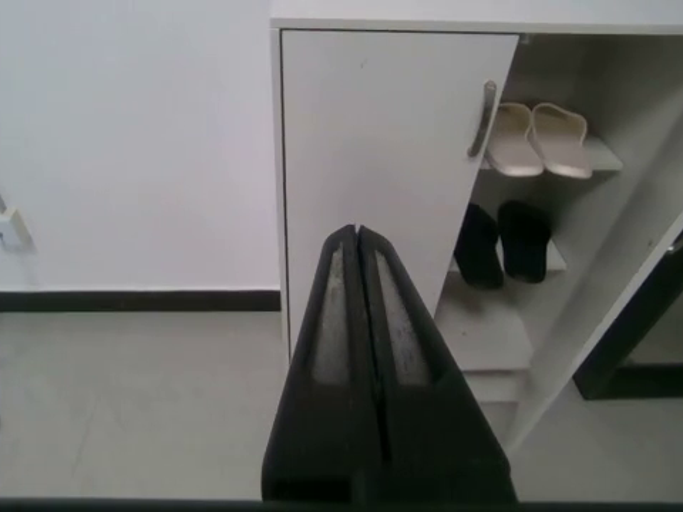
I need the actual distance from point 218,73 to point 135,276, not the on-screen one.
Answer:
Roughly 595 mm.
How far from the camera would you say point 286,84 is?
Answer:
542 mm from the camera.
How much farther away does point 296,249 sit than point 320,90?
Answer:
Around 177 mm deeper.
